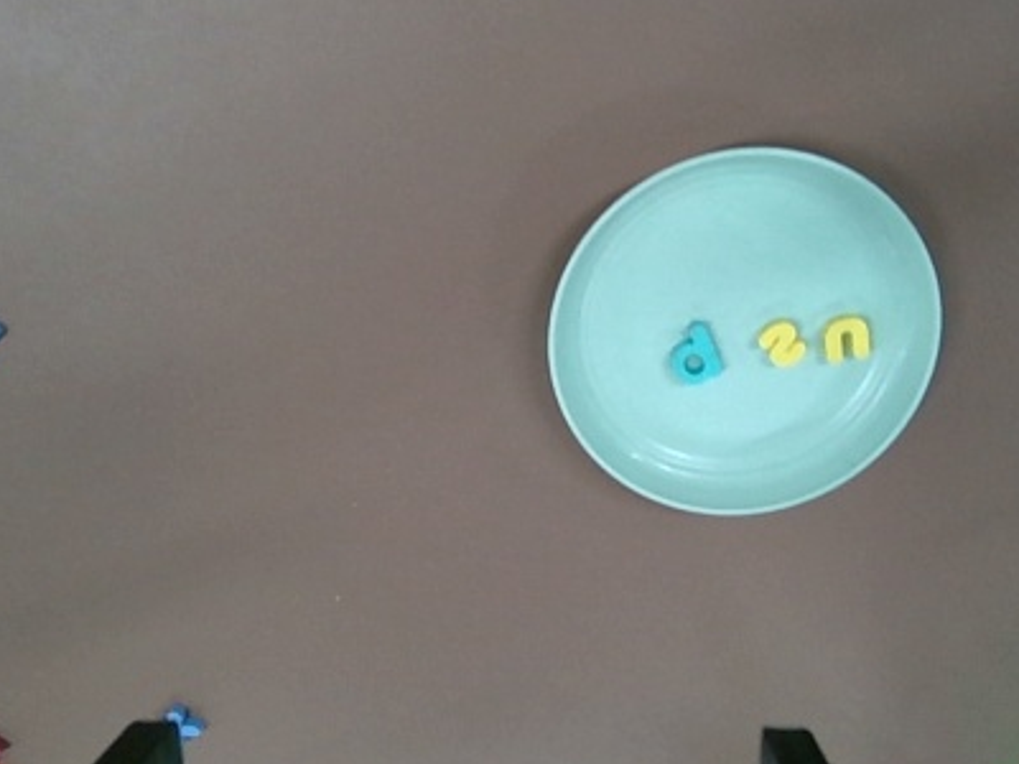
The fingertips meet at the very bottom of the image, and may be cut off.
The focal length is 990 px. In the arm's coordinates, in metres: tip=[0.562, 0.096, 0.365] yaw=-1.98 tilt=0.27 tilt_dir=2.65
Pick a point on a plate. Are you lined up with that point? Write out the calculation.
Plate: pixel (745, 235)
Going straight down, the gripper lands at: (532, 237)
Error right in the image: about 0.108 m
Error up in the image: about 0.001 m
Image right, in the arm's axes = (cos(yaw), sin(yaw)) = (cos(-1.98), sin(-1.98)) = (-0.398, -0.917)
Image up, in the arm's axes = (-sin(yaw), cos(yaw)) = (0.917, -0.398)
Move = error right * image right + error up * image up = 0.108 * (-0.398, -0.917) + 0.001 * (0.917, -0.398) = (-0.042, -0.099) m
Target = tip + move = (0.562, 0.096) + (-0.042, -0.099) = (0.520, -0.003) m
Length of the move = sqrt((-0.042)^2 + (-0.099)^2) = 0.108 m
Lined up (within 0.02 m)? 0.108 >= 0.02, so no
